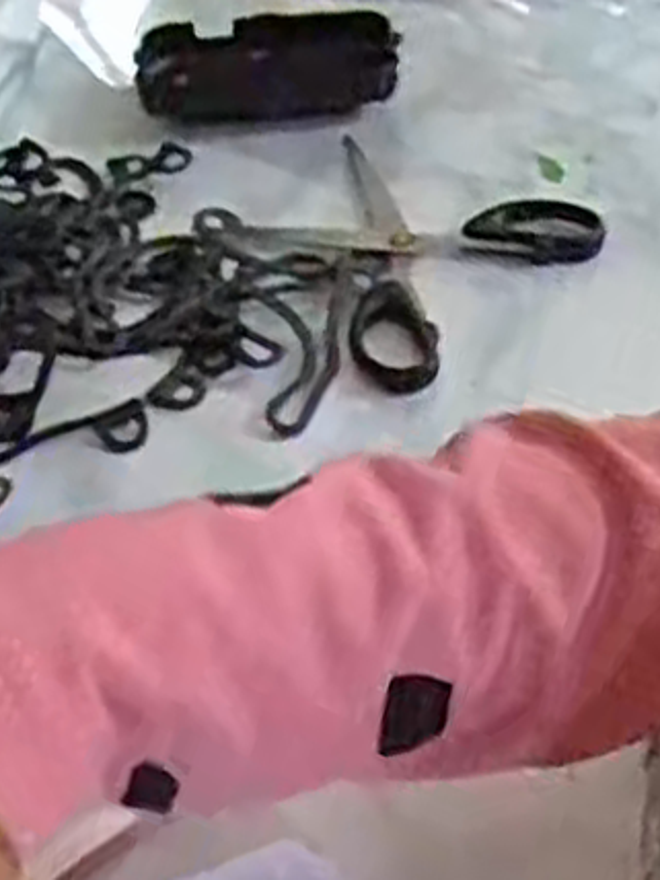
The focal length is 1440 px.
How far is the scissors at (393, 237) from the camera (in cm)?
54.3
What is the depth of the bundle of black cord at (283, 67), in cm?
62.0
